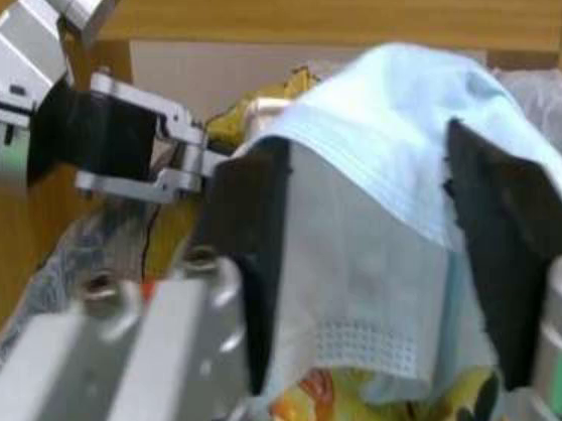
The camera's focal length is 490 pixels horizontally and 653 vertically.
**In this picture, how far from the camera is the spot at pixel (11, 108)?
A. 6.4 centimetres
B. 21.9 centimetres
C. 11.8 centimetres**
B.

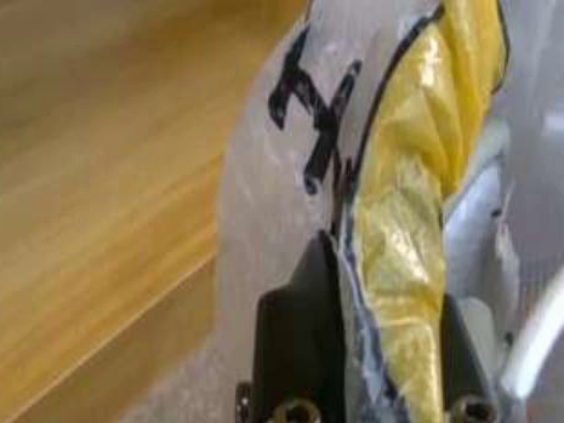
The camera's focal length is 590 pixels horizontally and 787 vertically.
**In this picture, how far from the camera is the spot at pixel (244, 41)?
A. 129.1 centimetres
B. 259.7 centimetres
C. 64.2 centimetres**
C.

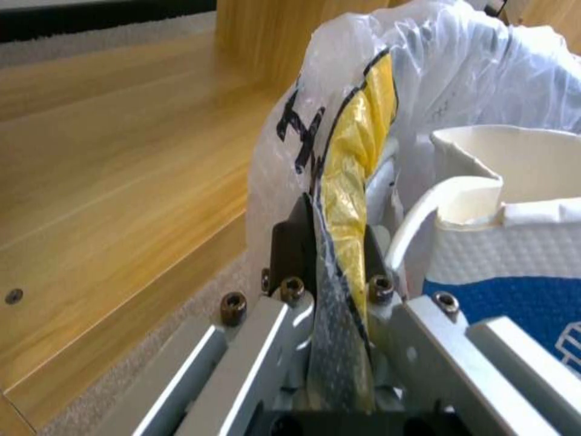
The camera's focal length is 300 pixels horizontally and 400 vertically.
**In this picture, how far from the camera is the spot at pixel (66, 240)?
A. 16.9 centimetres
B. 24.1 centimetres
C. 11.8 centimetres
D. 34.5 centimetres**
D.

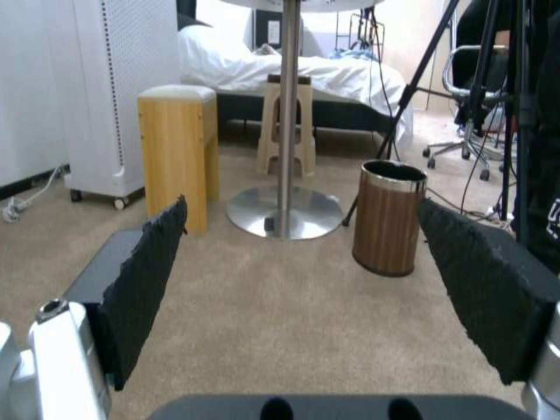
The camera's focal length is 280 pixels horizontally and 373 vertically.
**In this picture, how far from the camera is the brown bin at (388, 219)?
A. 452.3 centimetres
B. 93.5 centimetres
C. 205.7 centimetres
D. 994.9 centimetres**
B.

